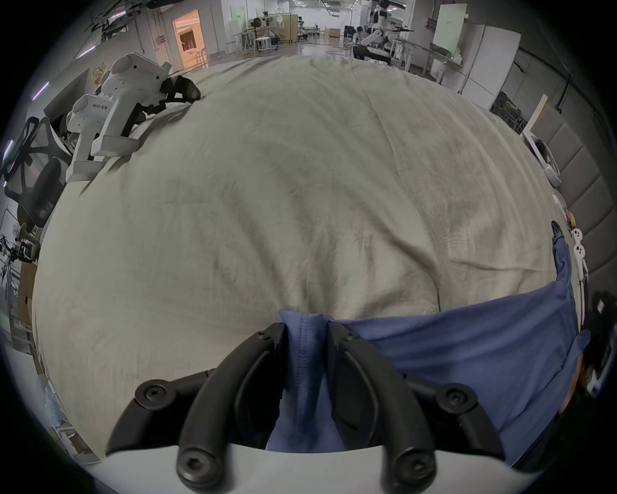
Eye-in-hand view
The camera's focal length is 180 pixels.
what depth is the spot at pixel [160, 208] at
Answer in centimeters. The camera is separated from the spot at pixel [160, 208] by 12.0 centimetres.
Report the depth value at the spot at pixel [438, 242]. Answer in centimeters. The spot at pixel [438, 242] is at a depth of 10.8 centimetres.
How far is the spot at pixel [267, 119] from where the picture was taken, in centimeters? The distance between the camera and the spot at pixel [267, 119] comes out to 16.4 centimetres.
